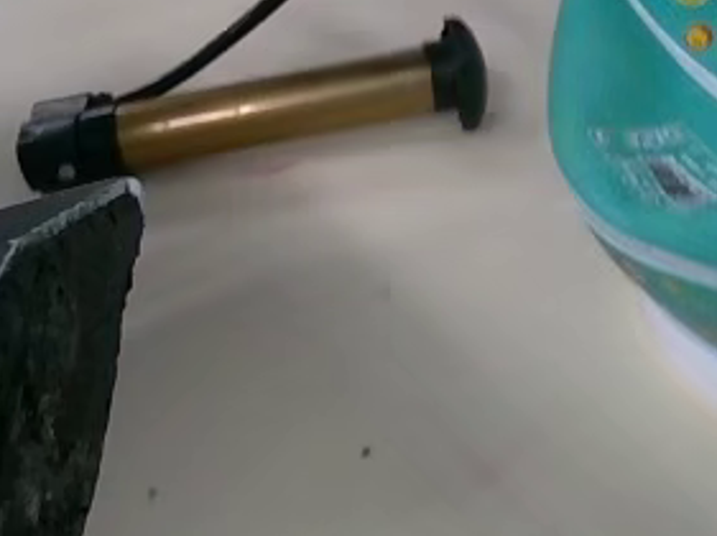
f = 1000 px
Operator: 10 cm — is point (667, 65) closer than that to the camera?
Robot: No
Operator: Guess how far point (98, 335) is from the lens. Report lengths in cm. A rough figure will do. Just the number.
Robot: 9
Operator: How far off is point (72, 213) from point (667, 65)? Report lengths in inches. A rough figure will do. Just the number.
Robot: 9
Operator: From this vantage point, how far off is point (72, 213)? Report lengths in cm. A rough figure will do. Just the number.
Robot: 9
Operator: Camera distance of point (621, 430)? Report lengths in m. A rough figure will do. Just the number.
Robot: 0.28
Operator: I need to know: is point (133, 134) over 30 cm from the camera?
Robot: Yes
